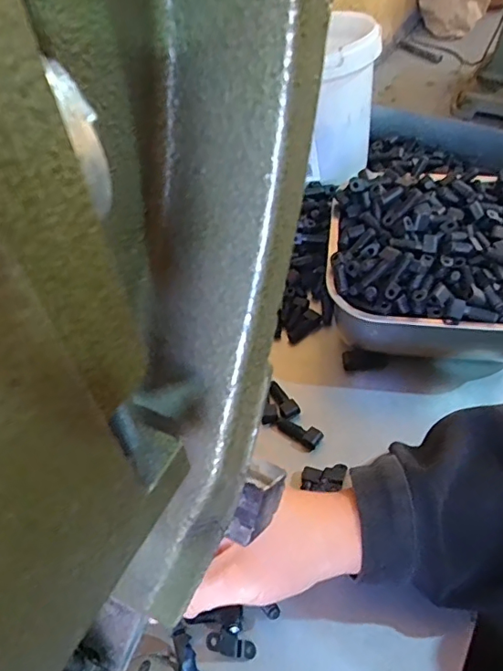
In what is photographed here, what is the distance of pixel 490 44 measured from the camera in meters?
2.33

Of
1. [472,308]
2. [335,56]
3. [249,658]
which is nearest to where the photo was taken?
[249,658]

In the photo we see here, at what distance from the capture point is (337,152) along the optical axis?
51.9 cm

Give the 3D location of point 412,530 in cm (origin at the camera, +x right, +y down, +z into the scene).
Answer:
(8.3, 10.1, 25.0)

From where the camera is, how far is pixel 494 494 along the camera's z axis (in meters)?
0.26

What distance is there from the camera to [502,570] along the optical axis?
0.25m

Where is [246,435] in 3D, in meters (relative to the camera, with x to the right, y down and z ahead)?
(-0.001, 0.027, 0.135)

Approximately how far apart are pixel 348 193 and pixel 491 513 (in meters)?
0.28

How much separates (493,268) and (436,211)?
0.07m

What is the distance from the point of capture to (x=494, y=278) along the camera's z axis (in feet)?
1.23

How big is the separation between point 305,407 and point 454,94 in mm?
2420

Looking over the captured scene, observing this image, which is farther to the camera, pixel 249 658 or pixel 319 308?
pixel 319 308

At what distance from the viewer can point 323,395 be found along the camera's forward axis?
40.4 centimetres

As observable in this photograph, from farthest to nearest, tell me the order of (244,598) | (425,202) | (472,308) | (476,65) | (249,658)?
(476,65)
(425,202)
(472,308)
(249,658)
(244,598)

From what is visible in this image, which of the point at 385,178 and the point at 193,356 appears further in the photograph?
the point at 385,178

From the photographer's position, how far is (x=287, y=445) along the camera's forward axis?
372mm

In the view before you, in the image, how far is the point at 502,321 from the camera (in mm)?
356

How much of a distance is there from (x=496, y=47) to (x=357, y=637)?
2584mm

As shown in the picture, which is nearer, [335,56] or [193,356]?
[193,356]

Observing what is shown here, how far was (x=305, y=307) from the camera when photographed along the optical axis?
17.92 inches

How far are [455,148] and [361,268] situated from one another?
0.952ft

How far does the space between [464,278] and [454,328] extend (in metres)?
0.04

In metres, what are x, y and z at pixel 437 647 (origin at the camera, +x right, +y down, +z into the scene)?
(0.111, 0.185, 0.277)
